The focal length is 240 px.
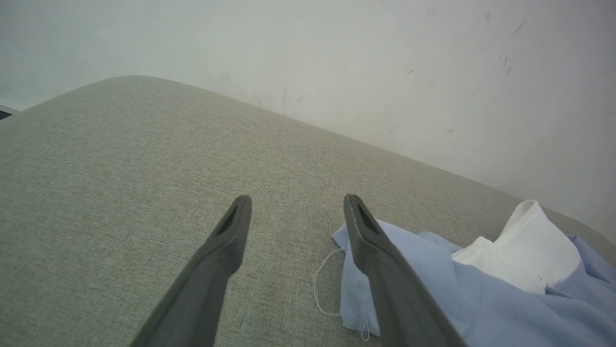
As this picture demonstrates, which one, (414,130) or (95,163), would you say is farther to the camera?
(414,130)

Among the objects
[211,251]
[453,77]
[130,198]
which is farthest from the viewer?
[453,77]

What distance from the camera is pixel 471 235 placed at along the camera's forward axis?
0.279 metres

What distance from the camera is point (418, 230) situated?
25.7 centimetres

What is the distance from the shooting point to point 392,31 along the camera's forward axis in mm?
452

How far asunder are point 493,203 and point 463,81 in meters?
0.261

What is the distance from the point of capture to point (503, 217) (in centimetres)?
34.8

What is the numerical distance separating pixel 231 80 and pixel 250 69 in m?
0.055

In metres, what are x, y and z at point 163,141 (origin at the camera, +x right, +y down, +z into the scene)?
(-0.160, -0.029, 0.265)

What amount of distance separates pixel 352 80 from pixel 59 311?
534 mm

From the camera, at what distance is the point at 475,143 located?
0.558 metres

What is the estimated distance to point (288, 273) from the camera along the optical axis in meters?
0.182

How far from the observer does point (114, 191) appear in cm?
19.9

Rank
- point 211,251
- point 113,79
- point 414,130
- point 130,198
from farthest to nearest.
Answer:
point 414,130
point 113,79
point 130,198
point 211,251

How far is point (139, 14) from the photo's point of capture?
0.493m

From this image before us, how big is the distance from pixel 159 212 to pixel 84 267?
58mm

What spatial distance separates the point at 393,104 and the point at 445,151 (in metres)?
0.185

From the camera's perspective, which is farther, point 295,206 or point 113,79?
point 113,79

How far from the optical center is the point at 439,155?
1.934 ft

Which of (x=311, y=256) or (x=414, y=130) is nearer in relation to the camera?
(x=311, y=256)

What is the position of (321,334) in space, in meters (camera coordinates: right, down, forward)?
(0.010, 0.114, 0.159)

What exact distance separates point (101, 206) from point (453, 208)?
1.275 feet

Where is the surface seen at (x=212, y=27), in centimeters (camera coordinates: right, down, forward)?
(-19.6, -29.3, 49.1)
